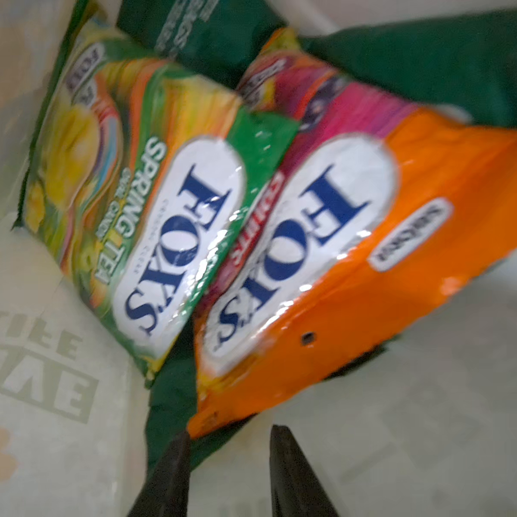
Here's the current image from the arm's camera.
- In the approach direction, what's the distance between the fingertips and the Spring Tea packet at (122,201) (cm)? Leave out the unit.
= 7.4
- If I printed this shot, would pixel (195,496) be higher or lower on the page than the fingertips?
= lower
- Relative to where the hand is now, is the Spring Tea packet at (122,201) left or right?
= left
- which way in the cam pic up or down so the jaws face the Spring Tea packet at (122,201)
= up
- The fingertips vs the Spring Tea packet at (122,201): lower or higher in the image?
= lower
